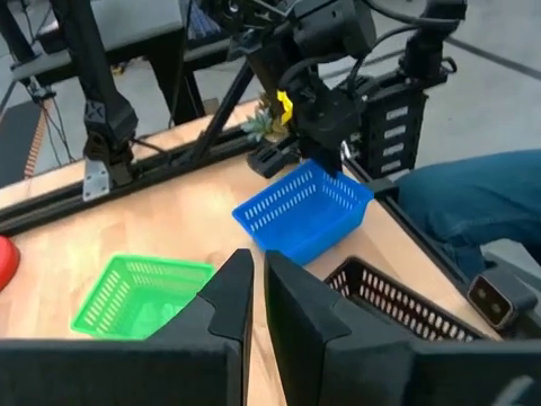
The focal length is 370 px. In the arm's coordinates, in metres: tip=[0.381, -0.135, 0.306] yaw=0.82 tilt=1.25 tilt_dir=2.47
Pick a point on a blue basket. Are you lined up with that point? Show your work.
Blue basket: at (304, 213)
Spot straight below the gripper: below the image
Gap right in the image ≈ 0.045 m
Gap up in the image ≈ 0.332 m
Image right, in the arm's axes = (cos(yaw), sin(yaw)) = (cos(0.82), sin(0.82)) = (0.682, 0.731)
Image up, in the arm's axes = (-sin(yaw), cos(yaw)) = (-0.731, 0.682)
Move = gap right * image right + gap up * image up = 0.045 * (0.682, 0.731) + 0.332 * (-0.731, 0.682) = (-0.212, 0.259) m
New position = tip + move = (0.381, -0.135) + (-0.212, 0.259) = (0.169, 0.124) m
Distance to move = sqrt((-0.212)^2 + 0.259^2) = 0.335 m
Lined up (within 0.02 m)? 0.335 >= 0.02, so no
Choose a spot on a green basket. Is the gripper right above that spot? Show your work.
Green basket: at (147, 287)
Spot straight below the gripper: below the image
Gap right in the image ≈ -0.184 m
Gap up in the image ≈ 0.247 m
Image right, in the arm's axes = (cos(yaw), sin(yaw)) = (cos(0.82), sin(0.82)) = (0.682, 0.731)
Image up, in the arm's axes = (-sin(yaw), cos(yaw)) = (-0.731, 0.682)
Move = gap right * image right + gap up * image up = -0.184 * (0.682, 0.731) + 0.247 * (-0.731, 0.682) = (-0.306, 0.034) m
New position = tip + move = (0.381, -0.135) + (-0.306, 0.034) = (0.075, -0.101) m
Distance to move = sqrt((-0.306)^2 + 0.034^2) = 0.308 m
Lined up (within 0.02 m)? 0.308 >= 0.02, so no
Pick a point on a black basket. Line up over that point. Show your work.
Black basket: at (377, 293)
Spot straight below the gripper: below the image
Gap right in the image ≈ 0.099 m
Gap up in the image ≈ 0.177 m
Image right, in the arm's axes = (cos(yaw), sin(yaw)) = (cos(0.82), sin(0.82)) = (0.682, 0.731)
Image up, in the arm's axes = (-sin(yaw), cos(yaw)) = (-0.731, 0.682)
Move = gap right * image right + gap up * image up = 0.099 * (0.682, 0.731) + 0.177 * (-0.731, 0.682) = (-0.062, 0.193) m
New position = tip + move = (0.381, -0.135) + (-0.062, 0.193) = (0.319, 0.058) m
Distance to move = sqrt((-0.062)^2 + 0.193^2) = 0.203 m
Lined up to begin with (within 0.02 m)? 0.203 >= 0.02, so no
